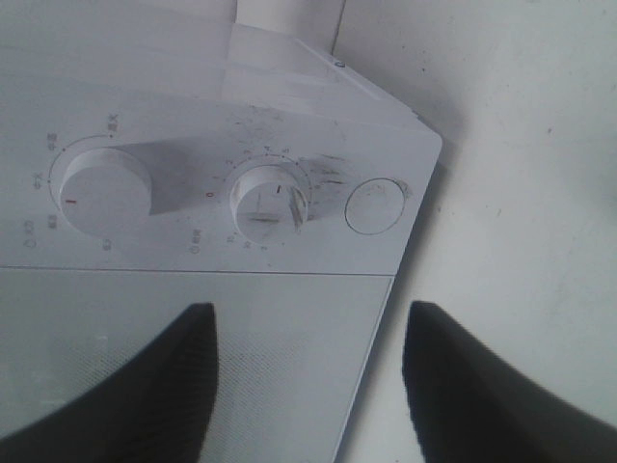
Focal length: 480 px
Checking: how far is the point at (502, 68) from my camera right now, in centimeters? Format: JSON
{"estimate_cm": 24.8}

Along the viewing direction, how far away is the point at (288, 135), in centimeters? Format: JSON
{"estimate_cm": 23.4}

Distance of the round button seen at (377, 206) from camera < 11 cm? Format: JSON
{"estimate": false}

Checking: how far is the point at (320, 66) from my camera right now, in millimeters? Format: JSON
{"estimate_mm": 371}

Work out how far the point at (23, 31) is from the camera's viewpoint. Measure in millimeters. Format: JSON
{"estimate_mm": 243}

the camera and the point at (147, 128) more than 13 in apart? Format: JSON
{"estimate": false}

